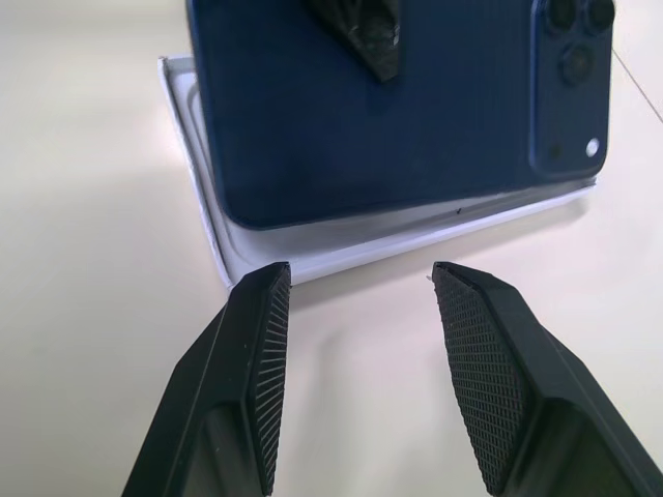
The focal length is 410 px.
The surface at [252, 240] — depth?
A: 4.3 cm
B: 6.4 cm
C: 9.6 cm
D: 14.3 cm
D
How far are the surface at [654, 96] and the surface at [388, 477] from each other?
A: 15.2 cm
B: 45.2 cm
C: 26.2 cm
C
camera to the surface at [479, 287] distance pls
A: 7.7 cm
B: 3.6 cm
A
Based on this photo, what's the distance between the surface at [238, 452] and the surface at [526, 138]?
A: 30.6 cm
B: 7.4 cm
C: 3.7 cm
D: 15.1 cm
D
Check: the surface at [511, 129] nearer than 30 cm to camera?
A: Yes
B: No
A
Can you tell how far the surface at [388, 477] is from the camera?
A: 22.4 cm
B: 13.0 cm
B
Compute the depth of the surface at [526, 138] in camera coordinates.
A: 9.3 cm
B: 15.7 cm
B
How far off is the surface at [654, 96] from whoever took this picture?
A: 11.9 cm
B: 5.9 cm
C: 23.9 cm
C
